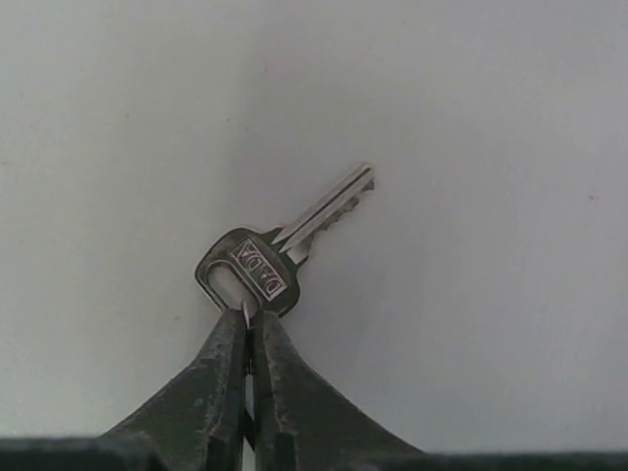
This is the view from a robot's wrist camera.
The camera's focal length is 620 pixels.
Compute the depth of the silvery key at [273, 257] in camera coordinates.
(1) 1.248 m
(2) 0.308 m
(3) 0.620 m
(4) 0.153 m
4
From the camera, how far is point [407, 299]?
(1) 0.341 m
(2) 0.159 m
2
What is the depth value of point [571, 402]?
(1) 0.491 m
(2) 0.164 m
(3) 0.095 m
(4) 0.284 m
2
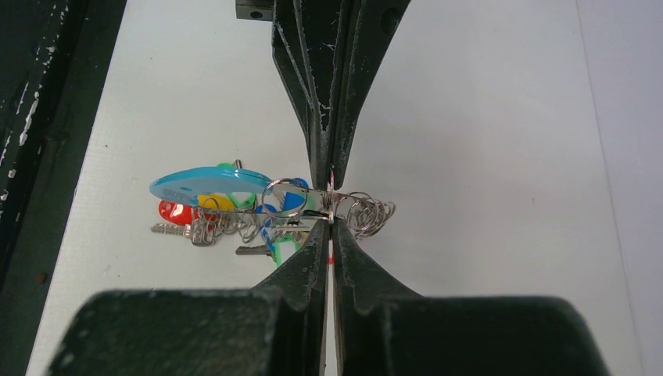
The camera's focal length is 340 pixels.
Compute the depth of point [5, 139] in camera coordinates.
(1) 0.562 m
(2) 0.259 m
(3) 0.055 m
(4) 0.119 m
2
From the camera, how far is point [57, 197]?
(1) 0.510 m
(2) 0.277 m
2
What is the depth value of point [223, 35]?
(1) 0.244 m
(2) 0.353 m
2
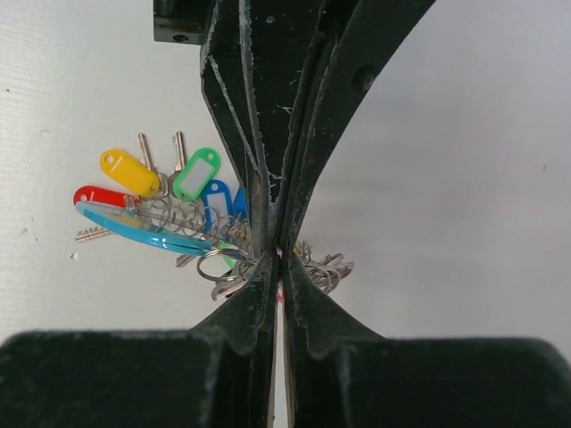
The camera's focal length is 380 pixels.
Compute the depth of point [49, 84] in camera coordinates.
(1) 0.582 m
(2) 0.284 m
(3) 1.193 m
2
From the camera, how far is point [17, 37]?
(1) 0.078 m
(2) 0.524 m
(3) 0.277 m
(4) 0.147 m
3
What is the depth value of point [24, 89]?
(1) 0.134 m
(2) 0.280 m
(3) 1.223 m
(4) 0.585 m
2
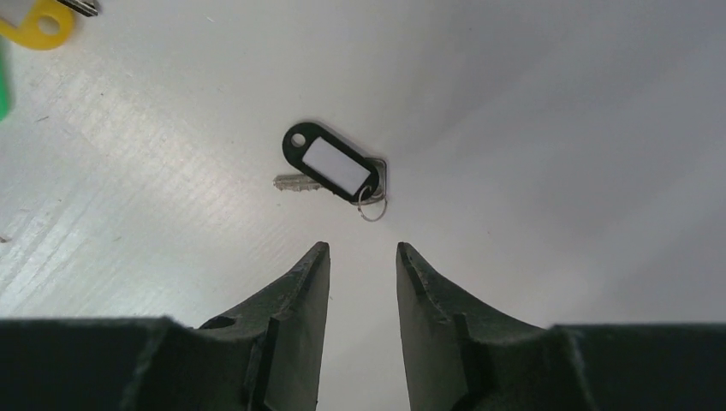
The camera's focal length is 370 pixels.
Compute the depth of the black tag at [332, 168] in camera coordinates.
(1) 0.271 m
(2) 0.170 m
(3) 0.107 m
(4) 0.067 m
2
From the camera, how far is point [262, 324]?
(1) 0.116 m
(2) 0.071 m
2
What is the depth value of the yellow tag at [34, 20]?
(1) 0.126 m
(2) 0.228 m
1
